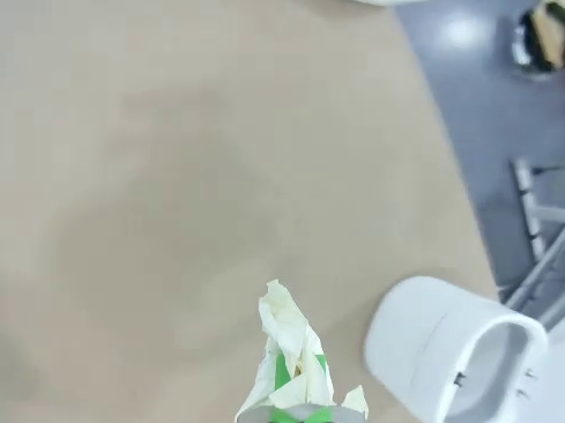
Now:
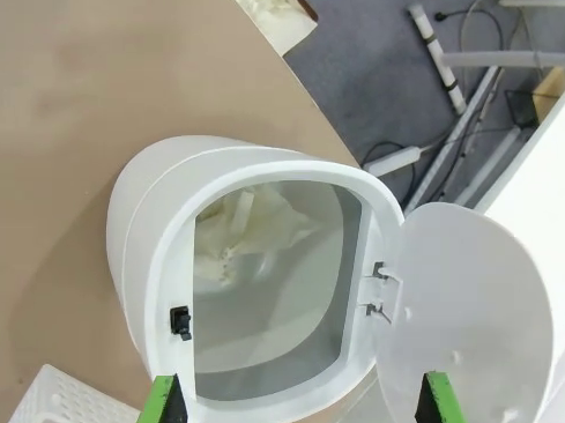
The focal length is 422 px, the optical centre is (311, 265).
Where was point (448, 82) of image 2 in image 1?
[533, 232]
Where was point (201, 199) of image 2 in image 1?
[489, 325]
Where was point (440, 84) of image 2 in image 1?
[526, 233]
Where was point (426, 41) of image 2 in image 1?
[522, 192]
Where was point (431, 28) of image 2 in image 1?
[528, 181]
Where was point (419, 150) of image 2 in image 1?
[497, 289]
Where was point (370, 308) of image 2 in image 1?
[519, 390]
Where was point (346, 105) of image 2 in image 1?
hidden
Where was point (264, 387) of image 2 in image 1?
out of view
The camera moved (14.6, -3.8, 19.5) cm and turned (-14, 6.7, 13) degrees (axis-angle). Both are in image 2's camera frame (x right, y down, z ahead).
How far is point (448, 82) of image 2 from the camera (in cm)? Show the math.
Match in image 1: (533, 232)
Lens distortion: too large to triangulate
Depth by eye ≈ 152.5 cm
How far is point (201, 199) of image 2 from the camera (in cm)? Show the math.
Match in image 1: (489, 325)
Lens distortion: too large to triangulate
Depth by eye ≈ 14.5 cm
